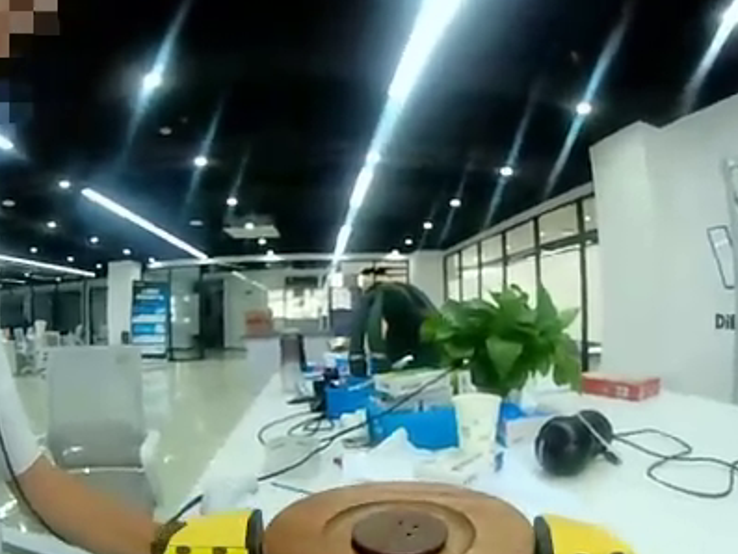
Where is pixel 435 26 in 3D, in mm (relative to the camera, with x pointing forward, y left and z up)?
(1831, -317, 1380)

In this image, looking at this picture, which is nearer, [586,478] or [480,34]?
[586,478]

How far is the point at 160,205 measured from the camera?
14.903 feet

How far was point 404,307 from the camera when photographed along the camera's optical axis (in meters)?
1.150

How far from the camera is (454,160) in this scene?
3.767m

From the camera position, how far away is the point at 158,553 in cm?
23.8

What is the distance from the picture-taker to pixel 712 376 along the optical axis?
1872mm

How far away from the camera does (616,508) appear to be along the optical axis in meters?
0.340

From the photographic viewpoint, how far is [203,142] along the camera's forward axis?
11.097 ft

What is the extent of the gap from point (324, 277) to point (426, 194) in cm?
172.3

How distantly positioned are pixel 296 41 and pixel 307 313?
3591 millimetres

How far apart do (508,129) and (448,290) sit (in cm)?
284.4

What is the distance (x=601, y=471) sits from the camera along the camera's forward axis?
1.496 feet

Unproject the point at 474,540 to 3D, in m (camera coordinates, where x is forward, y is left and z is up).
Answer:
(0.082, -0.026, -0.067)

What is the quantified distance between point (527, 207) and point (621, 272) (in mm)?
2398

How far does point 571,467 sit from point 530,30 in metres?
2.536

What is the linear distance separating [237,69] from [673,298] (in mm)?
3516

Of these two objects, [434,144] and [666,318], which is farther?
[434,144]

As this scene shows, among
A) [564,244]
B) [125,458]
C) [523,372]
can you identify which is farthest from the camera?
[564,244]

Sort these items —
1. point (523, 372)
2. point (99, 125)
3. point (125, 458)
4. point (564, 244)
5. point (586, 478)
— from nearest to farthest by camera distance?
point (586, 478), point (523, 372), point (125, 458), point (99, 125), point (564, 244)

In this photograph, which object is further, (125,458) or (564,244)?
(564,244)

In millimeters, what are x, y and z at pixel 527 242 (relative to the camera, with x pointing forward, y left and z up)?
(5064, -2118, 506)

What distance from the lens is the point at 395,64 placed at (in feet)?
8.110
